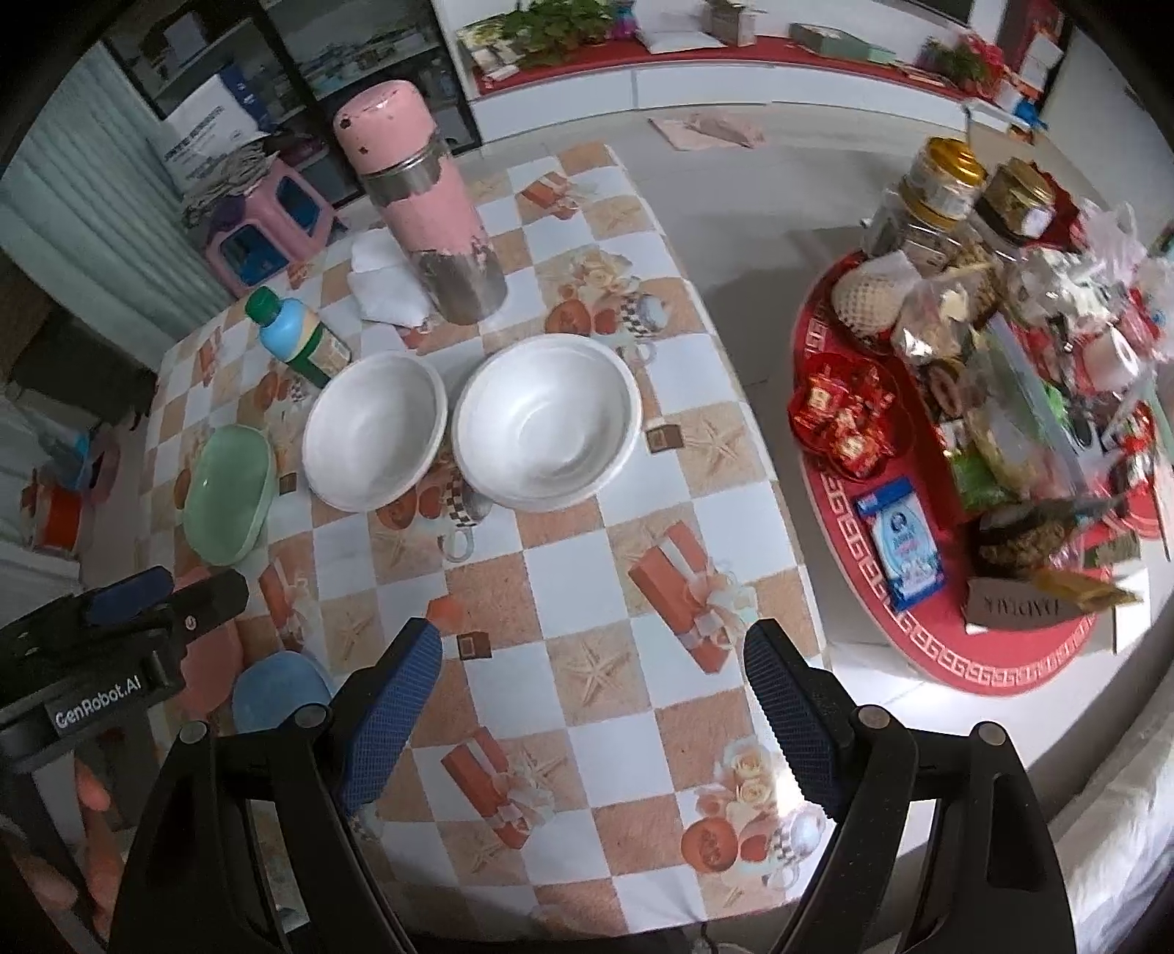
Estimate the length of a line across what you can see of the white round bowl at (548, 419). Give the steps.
Actual span ≈ 12.9 cm
Opposite edges: (477, 490), (614, 353)
Span in pixels = √((614 − 477)² + (490 − 353)²) = 194 px
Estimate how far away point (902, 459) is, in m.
0.439
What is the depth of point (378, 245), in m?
0.377
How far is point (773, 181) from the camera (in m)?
1.067
